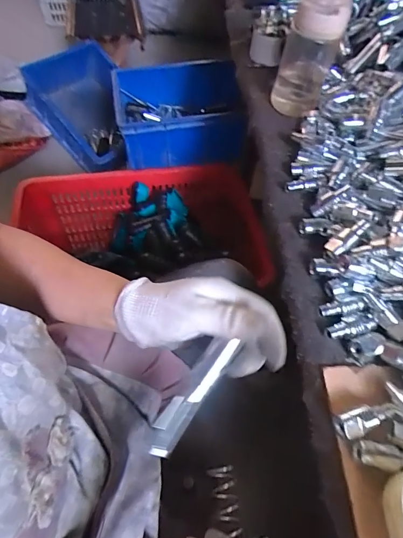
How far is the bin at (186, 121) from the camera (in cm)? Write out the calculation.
Endpoints: (115, 114), (245, 115)
True span: about 34.0 cm
Span in pixels = sqrt((245 - 115)^2 + (115 - 114)^2) = 130 px
Focal length: about 360 px
Distance from the camera = focal length * true span / span in pixels = 360 * 34.0 / 130 = 94.2 cm
